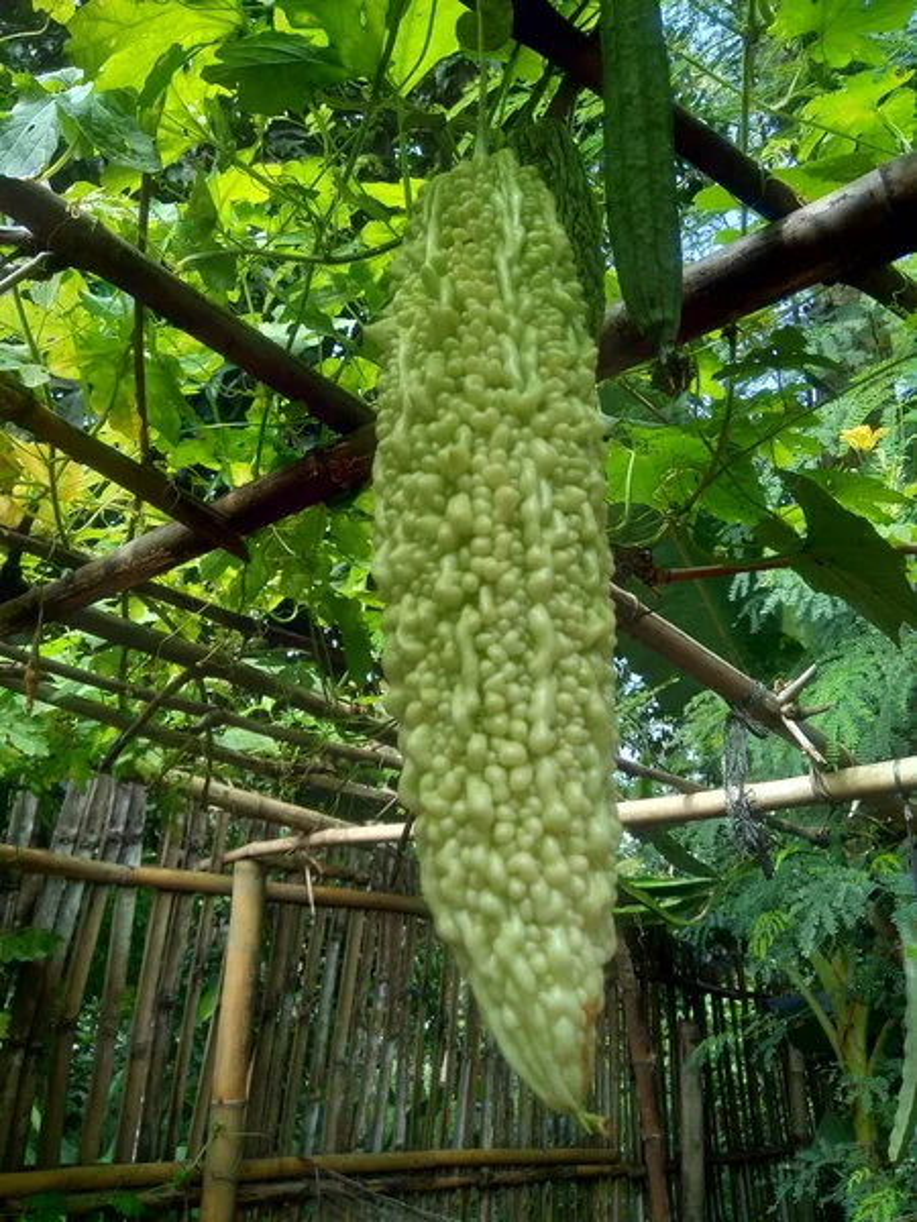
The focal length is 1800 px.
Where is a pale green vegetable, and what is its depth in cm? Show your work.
Pixel: (504, 607)
Opposite edges: (471, 168), (553, 1104)
Size in pixels = sqrt((553 - 471)^2 + (1104 - 168)^2) = 940 px
Real size: about 29.0 cm
Depth = focal length * real size / size in pixels = 1800 * 29.0 / 940 = 55.5 cm
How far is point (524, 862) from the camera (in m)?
0.534
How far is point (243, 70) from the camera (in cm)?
66.0
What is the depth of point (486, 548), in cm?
55.4
